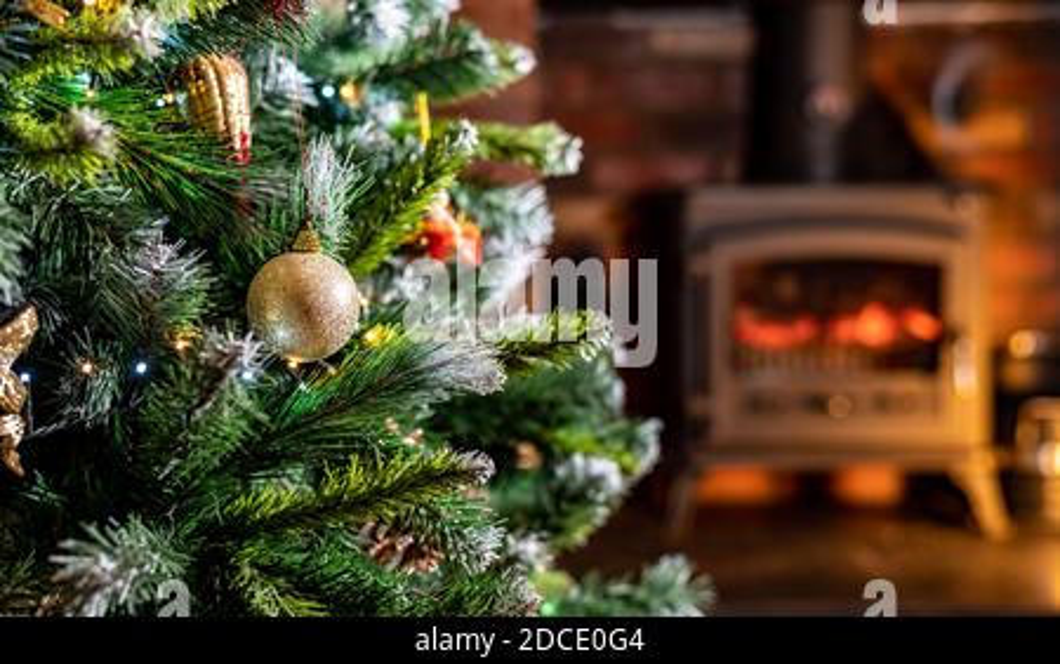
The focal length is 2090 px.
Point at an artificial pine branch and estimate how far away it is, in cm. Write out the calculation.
Location: (359, 493)
Edges: (227, 519), (491, 465)
Apparent span = sqrt((491 - 227)^2 + (519 - 465)^2) = 269 px
Actual span ≈ 14.7 cm
Distance = focal length * actual span / apparent span = 2090 * 14.7 / 269 = 114.2 cm
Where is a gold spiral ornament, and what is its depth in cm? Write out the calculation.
Location: (220, 100)
Edges: (203, 57), (243, 163)
Apparent span = sqrt((243 - 203)^2 + (163 - 57)^2) = 113 px
Actual span ≈ 6.6 cm
Distance = focal length * actual span / apparent span = 2090 * 6.6 / 113 = 122.1 cm
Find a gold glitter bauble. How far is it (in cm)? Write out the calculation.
Location: (305, 302)
Edges: (300, 234), (309, 359)
Apparent span = sqrt((309 - 300)^2 + (359 - 234)^2) = 125 px
Actual span ≈ 6.9 cm
Distance = focal length * actual span / apparent span = 2090 * 6.9 / 125 = 115.4 cm
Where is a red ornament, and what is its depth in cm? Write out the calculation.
Location: (451, 236)
Edges: (425, 220), (481, 260)
Apparent span = sqrt((481 - 425)^2 + (260 - 220)^2) = 69 px
Actual span ≈ 4.6 cm
Distance = focal length * actual span / apparent span = 2090 * 4.6 / 69 = 139.3 cm
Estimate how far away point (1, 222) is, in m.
1.086
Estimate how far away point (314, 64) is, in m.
1.360
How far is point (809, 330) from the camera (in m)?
3.516
